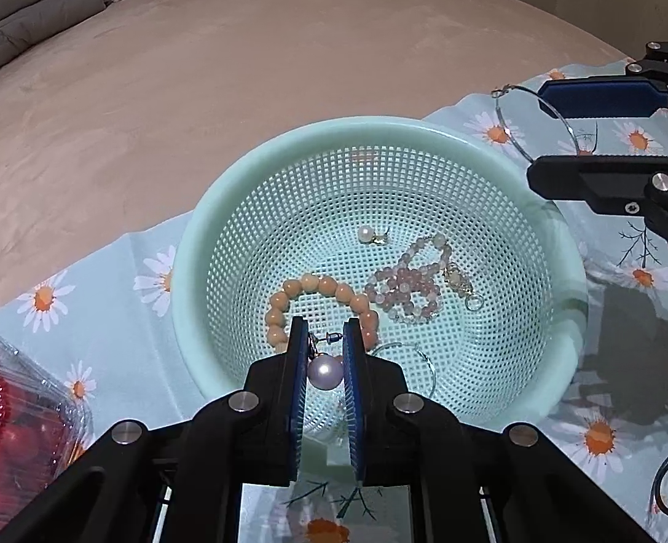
- How far away from the viewer does the point at <44, 294> sit? A rough figure will do.
- Roughly 25 centimetres.
- the point at <35, 70> further than 30 centimetres from cam
- Yep.
- Which is further off, the point at <118, 259> or the point at <246, 27>?
- The point at <246, 27>.
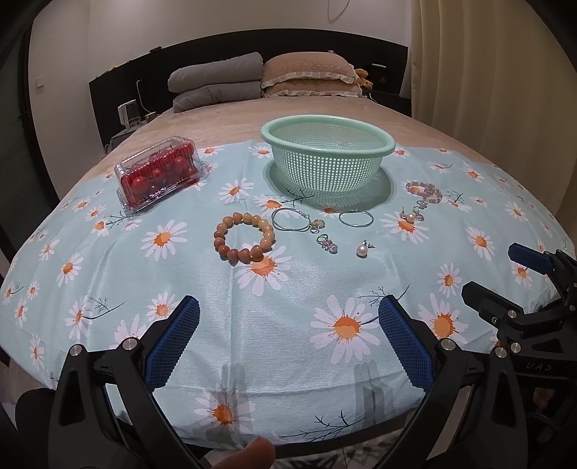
- How far away from the viewer does the point at <355, 367> sit? A rough figure will do.
- Roughly 15 centimetres.
- the point at <318, 376> further than 6 centimetres from cam
- Yep.
- Which is further off, the point at <290, 135> or the point at <257, 255>?
- The point at <290, 135>.
